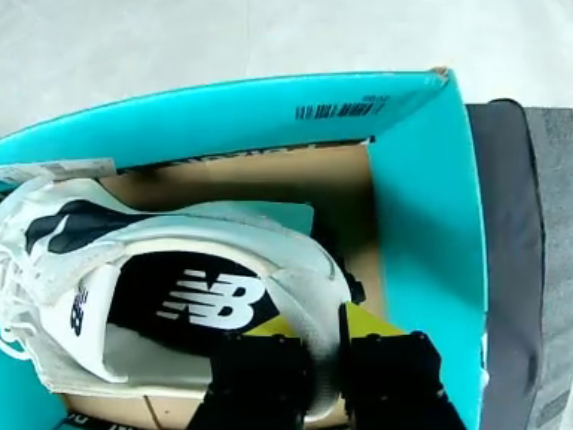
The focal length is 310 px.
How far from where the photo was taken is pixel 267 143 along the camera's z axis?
207 mm

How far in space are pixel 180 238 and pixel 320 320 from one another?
2.35 inches

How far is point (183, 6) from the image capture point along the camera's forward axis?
40.74 inches

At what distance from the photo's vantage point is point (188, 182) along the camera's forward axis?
259 millimetres

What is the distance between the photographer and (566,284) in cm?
26.5

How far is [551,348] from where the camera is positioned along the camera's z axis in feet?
0.878

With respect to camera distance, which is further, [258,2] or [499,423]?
[258,2]

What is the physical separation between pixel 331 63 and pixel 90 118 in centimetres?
108.3

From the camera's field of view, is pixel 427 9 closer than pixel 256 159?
No

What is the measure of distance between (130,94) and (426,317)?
1245 millimetres

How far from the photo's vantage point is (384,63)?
3.377 feet

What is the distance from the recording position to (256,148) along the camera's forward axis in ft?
0.715

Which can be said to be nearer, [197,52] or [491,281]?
[491,281]

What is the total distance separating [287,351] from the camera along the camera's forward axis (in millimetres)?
89

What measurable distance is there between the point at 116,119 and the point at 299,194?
0.165 metres

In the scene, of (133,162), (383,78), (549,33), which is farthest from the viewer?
(549,33)

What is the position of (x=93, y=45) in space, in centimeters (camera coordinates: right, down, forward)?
(-89.5, -71.4, 104.6)

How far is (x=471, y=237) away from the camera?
4.49 inches

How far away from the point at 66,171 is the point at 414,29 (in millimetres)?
1291

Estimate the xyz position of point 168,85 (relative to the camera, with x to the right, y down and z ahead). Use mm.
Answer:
(-457, -473, 1050)

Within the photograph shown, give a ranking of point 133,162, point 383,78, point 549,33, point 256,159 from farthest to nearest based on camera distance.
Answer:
1. point 549,33
2. point 256,159
3. point 133,162
4. point 383,78

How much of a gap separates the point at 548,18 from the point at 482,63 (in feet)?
2.369

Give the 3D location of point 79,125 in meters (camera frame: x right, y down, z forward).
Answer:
(-0.096, -0.037, 0.116)
